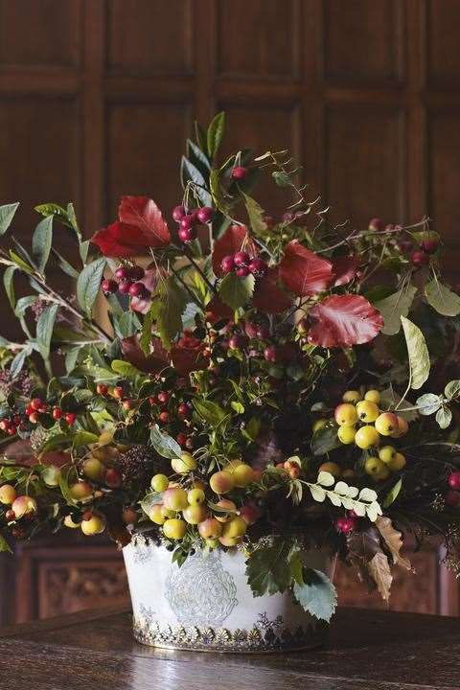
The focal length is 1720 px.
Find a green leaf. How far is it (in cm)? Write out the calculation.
Location: (416, 354)
Edges: (408, 319), (421, 387)
Span in the image = √((421 − 408)² + (387 − 319)²) = 69 px
True span ≈ 8.3 cm
Depth = focal length × true span ÷ span in the image = 1720 × 8.3 ÷ 69 = 206.9 cm
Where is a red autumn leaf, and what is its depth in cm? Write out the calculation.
Location: (133, 229)
Edges: (100, 248), (160, 214)
Span in the image = √((160 − 100)² + (248 − 214)²) = 69 px
True span ≈ 8.4 cm
Depth = focal length × true span ÷ span in the image = 1720 × 8.4 ÷ 69 = 209.4 cm
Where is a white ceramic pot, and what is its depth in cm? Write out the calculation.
Location: (215, 603)
Edges: (130, 587), (326, 626)
Span in the image = √((326 − 130)² + (626 − 587)²) = 200 px
True span ≈ 25.2 cm
Depth = focal length × true span ÷ span in the image = 1720 × 25.2 ÷ 200 = 216.7 cm
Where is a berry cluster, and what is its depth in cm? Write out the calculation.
Location: (243, 264)
Edges: (220, 262), (265, 268)
Span in the image = √((265 − 220)² + (268 − 262)²) = 45 px
True span ≈ 5.4 cm
Depth = focal length × true span ÷ span in the image = 1720 × 5.4 ÷ 45 = 206.4 cm
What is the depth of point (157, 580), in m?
2.20
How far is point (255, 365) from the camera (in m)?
2.16
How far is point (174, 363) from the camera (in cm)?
212.3
